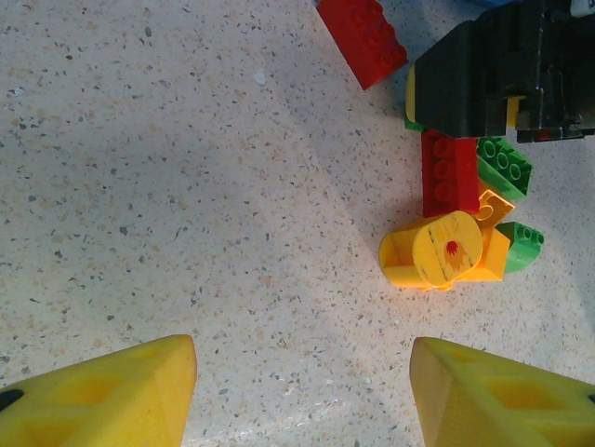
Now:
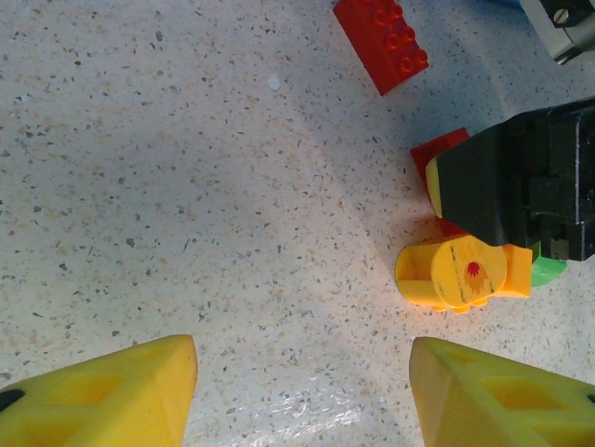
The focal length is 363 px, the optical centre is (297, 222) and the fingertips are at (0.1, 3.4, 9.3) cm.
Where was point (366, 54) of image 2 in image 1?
[348, 50]
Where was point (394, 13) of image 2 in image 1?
[375, 11]
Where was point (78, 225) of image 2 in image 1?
[72, 214]
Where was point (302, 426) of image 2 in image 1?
[292, 405]
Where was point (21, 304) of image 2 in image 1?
[18, 291]
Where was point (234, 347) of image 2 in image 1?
[225, 331]
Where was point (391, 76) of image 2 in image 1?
[372, 71]
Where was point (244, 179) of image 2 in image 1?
[232, 170]
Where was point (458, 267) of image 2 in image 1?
[438, 249]
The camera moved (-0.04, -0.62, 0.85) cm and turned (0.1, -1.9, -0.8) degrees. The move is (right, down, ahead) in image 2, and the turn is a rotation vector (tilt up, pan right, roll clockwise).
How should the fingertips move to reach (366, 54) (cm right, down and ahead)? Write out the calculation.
In image 1: (348, 50)
Lens distortion: small
With the camera's turn undone = (348, 50) rotated by (-0.1, 1.9, 0.8) degrees = (363, 51)
Disparity in x = 363 - 366 = -3 px, too small to triangulate
Depth ≈ 23.1 cm
Right of the camera = (x - centre x) × depth / focal length = (366 - 297) × 23.1 / 363 = 4.4 cm
Down from the camera = (y - centre y) × depth / focal length = (54 - 222) × 23.1 / 363 = -10.7 cm
Offset = (right, down, depth) - fingertips = (4.4, -10.7, 23.1) - (0.1, 3.4, 9.3) = (4.3, -14.1, 13.8) cm
If I closed now, would that point be between the fingertips? no
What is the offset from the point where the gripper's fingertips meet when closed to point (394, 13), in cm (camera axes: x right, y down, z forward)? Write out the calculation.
In image 1: (375, 11)
Lens distortion: small
With the camera's turn undone = (375, 11) rotated by (-0.1, 1.9, 0.8) degrees = (391, 11)
Disparity in x = 391 - 394 = -3 px, too small to triangulate
Depth ≈ 22.5 cm
Right of the camera ≈ 6.1 cm
Down from the camera ≈ -13.1 cm
Offset = (right, down, depth) - fingertips = (6.1, -13.1, 22.5) - (0.1, 3.4, 9.3) = (6.0, -16.5, 13.2) cm
If I closed now, would that point be between the fingertips? no
